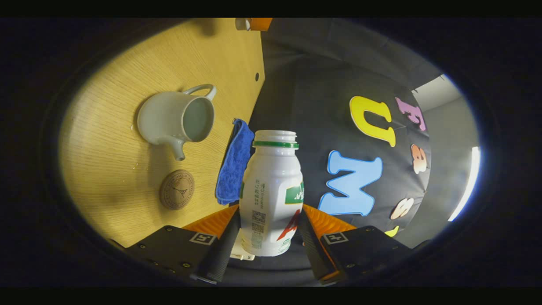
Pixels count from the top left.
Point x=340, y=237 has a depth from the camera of 7 cm.
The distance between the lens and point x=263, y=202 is 10 cm.
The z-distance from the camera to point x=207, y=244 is 6 cm.
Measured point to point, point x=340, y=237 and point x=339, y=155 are 52 cm apart.
